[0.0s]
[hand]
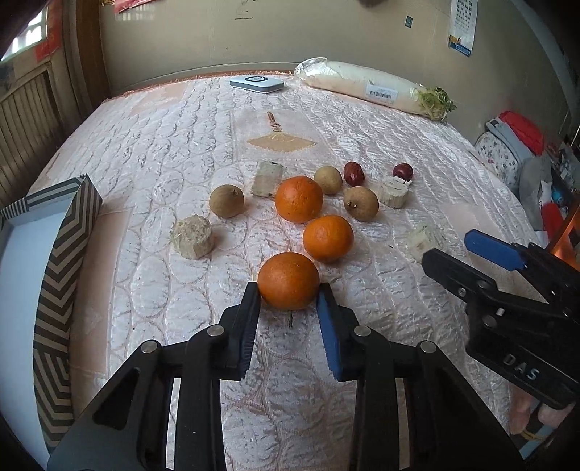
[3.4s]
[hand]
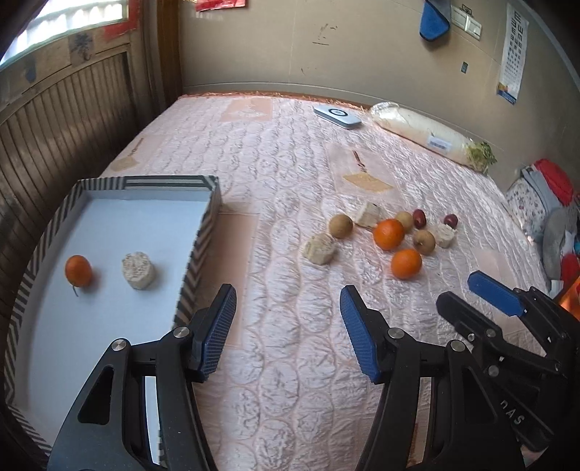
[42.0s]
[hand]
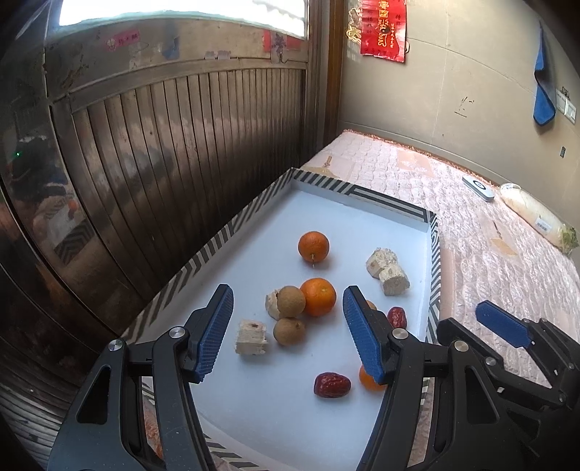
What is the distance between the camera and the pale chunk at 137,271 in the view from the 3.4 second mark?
Roughly 16.0 cm.

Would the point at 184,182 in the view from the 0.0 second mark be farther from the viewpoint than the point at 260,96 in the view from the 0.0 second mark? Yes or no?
No.

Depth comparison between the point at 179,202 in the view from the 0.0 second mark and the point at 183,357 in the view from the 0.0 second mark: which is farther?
The point at 179,202 in the view from the 0.0 second mark.

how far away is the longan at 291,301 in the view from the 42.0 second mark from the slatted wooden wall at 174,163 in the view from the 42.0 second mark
Roughly 25.2 cm.

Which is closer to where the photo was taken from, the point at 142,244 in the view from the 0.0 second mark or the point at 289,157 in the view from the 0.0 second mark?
The point at 142,244 in the view from the 0.0 second mark.

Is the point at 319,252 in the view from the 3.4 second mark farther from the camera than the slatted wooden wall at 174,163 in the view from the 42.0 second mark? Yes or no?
No.

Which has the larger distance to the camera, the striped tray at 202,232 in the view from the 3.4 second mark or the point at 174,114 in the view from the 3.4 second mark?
The point at 174,114 in the view from the 3.4 second mark.

